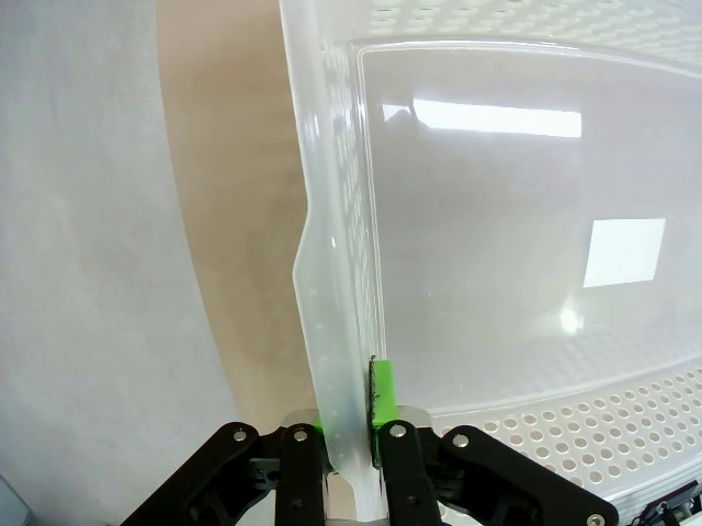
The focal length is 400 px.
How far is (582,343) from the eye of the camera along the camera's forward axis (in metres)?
0.192

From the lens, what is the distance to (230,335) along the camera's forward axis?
0.191 m

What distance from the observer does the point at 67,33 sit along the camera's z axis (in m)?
0.131

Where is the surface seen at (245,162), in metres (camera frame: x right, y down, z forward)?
(-0.044, -0.044, 0.157)

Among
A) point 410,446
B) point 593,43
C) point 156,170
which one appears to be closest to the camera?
point 410,446

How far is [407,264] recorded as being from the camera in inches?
6.89

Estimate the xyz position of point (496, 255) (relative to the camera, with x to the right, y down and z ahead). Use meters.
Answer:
(0.066, -0.005, 0.172)

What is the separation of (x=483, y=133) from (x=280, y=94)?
0.274 feet

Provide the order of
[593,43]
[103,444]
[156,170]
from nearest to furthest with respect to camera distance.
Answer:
1. [593,43]
2. [156,170]
3. [103,444]

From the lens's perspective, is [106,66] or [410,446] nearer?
[410,446]

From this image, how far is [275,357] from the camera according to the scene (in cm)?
19.7

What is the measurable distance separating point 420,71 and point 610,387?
0.683 feet

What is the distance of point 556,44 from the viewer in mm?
132

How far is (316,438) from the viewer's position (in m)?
0.098

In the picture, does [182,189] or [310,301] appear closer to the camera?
[310,301]

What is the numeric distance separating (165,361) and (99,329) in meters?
0.045

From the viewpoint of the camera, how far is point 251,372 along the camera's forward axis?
201 mm

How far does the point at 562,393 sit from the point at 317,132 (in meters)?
0.206

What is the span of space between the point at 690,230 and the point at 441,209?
5.99 inches

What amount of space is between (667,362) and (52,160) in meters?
0.386

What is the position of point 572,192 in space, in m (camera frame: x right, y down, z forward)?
(0.101, -0.034, 0.159)

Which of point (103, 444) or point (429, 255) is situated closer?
point (429, 255)

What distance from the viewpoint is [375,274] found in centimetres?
17.5
